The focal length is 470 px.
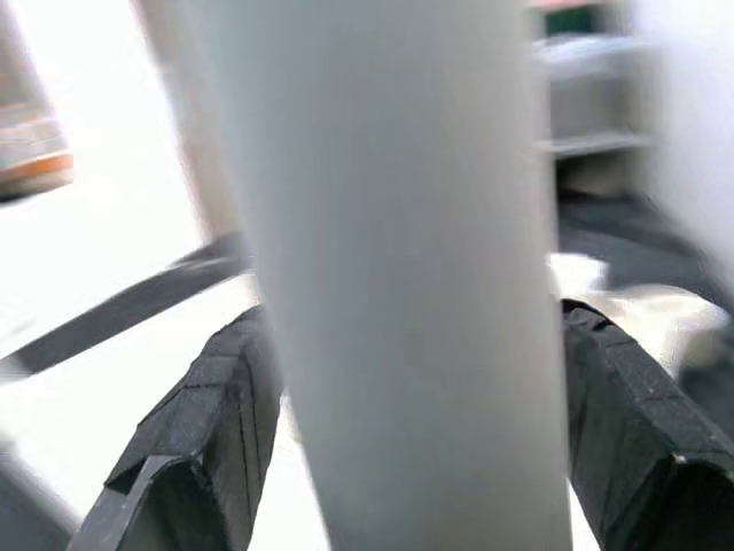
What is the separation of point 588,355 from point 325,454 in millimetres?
46

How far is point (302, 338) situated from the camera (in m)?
0.057

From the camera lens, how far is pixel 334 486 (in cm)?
6.2

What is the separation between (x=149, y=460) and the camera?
0.058 meters

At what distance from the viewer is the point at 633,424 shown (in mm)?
64

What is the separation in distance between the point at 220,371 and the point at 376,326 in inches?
1.21

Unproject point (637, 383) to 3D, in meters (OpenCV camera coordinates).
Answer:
(0.039, 0.017, 0.067)

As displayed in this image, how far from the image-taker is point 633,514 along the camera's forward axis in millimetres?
64

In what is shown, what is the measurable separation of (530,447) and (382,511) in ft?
0.071

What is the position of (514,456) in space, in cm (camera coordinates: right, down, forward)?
(1.9, 2.5, 6.1)

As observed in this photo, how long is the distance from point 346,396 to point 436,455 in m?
0.014

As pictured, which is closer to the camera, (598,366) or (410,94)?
(410,94)

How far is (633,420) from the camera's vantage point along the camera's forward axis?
2.53 inches

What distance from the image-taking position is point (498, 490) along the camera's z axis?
0.202ft

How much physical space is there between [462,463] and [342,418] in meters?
0.017

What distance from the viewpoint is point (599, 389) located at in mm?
73

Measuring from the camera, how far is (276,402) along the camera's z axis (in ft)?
0.289

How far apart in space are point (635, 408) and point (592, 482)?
20mm

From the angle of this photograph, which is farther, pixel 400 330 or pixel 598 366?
pixel 598 366

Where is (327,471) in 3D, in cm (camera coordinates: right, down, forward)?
(-0.5, 2.7, 6.1)
